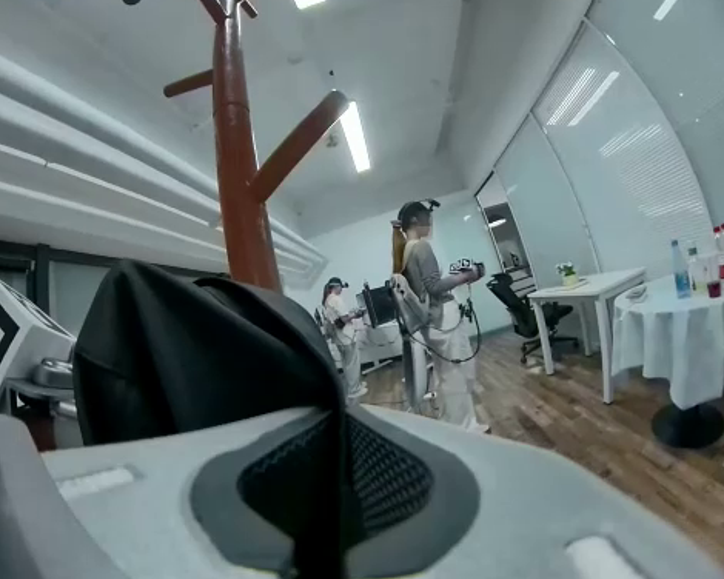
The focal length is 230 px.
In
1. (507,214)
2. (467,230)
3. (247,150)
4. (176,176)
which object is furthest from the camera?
(467,230)

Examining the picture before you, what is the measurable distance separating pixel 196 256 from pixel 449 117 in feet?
13.16

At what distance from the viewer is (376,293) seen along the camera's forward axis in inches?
128.45

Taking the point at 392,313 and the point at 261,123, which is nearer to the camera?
the point at 261,123

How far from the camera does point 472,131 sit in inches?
114.69

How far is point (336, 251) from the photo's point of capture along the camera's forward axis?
165.49 inches

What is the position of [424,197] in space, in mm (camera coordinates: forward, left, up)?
(4018, -1141, 1643)

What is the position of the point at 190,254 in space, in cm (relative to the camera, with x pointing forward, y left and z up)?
(160.9, 140.7, 29.2)

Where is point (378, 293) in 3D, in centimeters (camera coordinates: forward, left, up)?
(326.7, -22.9, -5.3)

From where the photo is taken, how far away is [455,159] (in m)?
3.83

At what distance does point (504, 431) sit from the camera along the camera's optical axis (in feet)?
4.57

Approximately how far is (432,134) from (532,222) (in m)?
2.19

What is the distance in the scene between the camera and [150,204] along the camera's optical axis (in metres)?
1.14

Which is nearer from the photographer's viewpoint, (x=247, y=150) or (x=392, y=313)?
(x=247, y=150)

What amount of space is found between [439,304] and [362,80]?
2630mm

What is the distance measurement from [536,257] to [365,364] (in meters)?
2.96

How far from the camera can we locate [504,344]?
316.1 centimetres

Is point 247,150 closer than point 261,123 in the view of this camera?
Yes

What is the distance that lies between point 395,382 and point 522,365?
1567mm

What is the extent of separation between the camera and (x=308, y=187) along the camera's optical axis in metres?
3.84

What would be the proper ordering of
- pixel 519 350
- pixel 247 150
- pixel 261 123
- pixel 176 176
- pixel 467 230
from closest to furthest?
pixel 247 150, pixel 176 176, pixel 261 123, pixel 519 350, pixel 467 230

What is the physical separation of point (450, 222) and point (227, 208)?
426.4 centimetres

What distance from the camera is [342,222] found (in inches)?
166.24
